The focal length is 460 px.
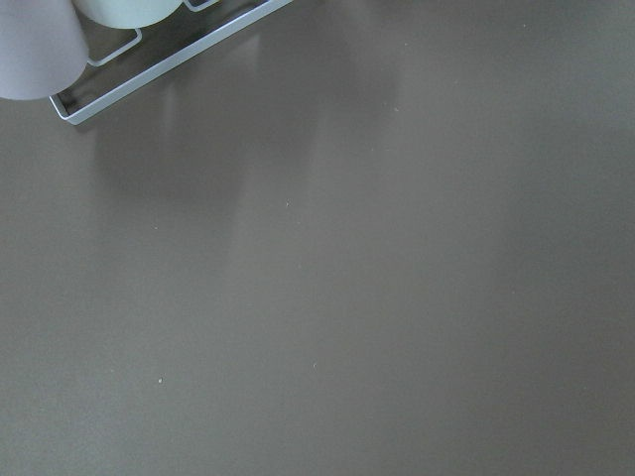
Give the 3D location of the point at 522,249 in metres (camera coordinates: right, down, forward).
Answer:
(0.153, 0.007, 0.346)

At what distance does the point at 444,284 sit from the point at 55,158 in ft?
1.04

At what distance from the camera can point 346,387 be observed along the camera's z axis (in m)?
0.35

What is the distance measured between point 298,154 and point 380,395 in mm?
193

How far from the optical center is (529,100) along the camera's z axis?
351 millimetres

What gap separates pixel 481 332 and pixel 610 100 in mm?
201

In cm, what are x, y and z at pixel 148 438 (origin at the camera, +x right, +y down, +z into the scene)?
(-12.9, 15.1, 35.1)

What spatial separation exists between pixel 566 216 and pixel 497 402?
0.15 meters

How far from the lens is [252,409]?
34.9 centimetres

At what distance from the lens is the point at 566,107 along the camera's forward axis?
34.9cm

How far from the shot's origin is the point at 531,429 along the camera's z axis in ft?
1.11

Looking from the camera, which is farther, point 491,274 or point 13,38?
point 491,274

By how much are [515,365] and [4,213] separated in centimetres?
41.1

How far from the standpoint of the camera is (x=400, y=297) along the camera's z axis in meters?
0.35

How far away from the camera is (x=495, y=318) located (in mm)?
344

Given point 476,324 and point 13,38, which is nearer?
point 13,38

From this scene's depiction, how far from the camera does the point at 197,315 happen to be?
353 millimetres

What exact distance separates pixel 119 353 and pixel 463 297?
266mm

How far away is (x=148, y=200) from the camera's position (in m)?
0.36

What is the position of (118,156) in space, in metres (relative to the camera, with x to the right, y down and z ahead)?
(-0.156, -0.066, 0.361)
